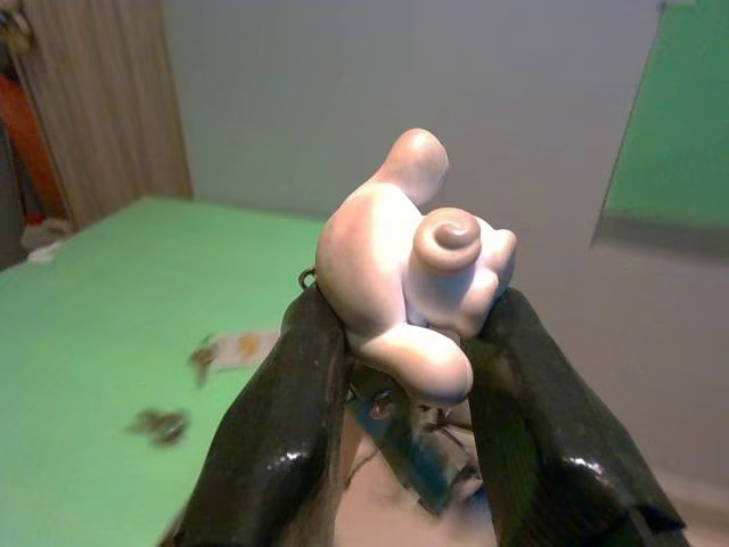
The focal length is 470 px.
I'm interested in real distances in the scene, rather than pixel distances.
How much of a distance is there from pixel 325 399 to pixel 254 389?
0.010 m

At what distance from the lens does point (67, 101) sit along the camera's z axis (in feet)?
2.951

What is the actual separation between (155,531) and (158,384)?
137mm

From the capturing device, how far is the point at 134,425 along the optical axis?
1.256 ft

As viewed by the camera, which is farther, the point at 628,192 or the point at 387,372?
the point at 628,192

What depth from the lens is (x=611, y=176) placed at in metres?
0.608

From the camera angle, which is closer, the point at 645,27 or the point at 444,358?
the point at 444,358

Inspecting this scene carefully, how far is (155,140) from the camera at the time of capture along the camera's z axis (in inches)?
34.59

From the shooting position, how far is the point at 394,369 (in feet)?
0.246

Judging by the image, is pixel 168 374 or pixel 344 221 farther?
pixel 168 374

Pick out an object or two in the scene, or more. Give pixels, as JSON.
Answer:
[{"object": "keys", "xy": [412, 448]}]

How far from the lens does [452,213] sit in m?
0.077

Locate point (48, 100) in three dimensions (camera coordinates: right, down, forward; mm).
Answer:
(-638, -350, 912)

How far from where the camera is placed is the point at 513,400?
2.57 inches

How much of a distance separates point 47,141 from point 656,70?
110.5cm

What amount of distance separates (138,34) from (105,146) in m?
0.242

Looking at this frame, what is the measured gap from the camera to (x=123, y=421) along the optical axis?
0.386 meters

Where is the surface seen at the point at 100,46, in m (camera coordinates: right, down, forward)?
(-0.483, -0.416, 0.825)
